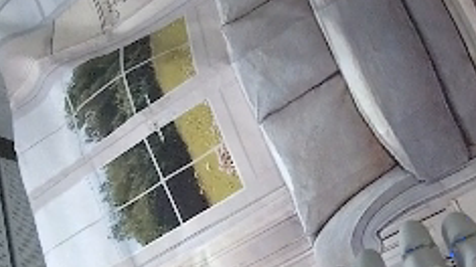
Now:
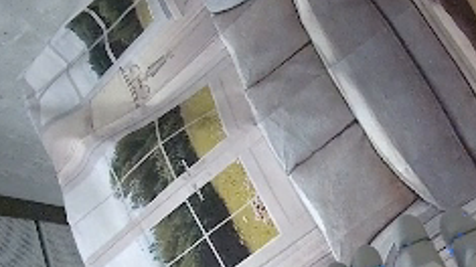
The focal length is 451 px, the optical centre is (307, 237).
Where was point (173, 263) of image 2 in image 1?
[124, 207]
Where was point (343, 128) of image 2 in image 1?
[324, 78]
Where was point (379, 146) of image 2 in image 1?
[361, 103]
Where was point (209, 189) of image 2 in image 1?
[171, 129]
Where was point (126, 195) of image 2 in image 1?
[80, 126]
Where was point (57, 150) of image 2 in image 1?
[11, 70]
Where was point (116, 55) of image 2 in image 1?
out of view
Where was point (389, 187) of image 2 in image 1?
[367, 149]
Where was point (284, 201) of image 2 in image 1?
[252, 152]
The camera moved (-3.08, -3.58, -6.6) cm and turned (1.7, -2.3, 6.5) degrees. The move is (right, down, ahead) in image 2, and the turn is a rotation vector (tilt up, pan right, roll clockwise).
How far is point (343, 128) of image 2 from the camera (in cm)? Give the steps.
Same point in image 1: (324, 78)
Lens distortion: small, but non-square pixels can throw off triangulation
Depth by eye: about 74.6 cm
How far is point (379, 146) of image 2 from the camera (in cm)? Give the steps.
Same point in image 1: (361, 103)
Lens distortion: small, but non-square pixels can throw off triangulation
Depth by eye: about 72.9 cm
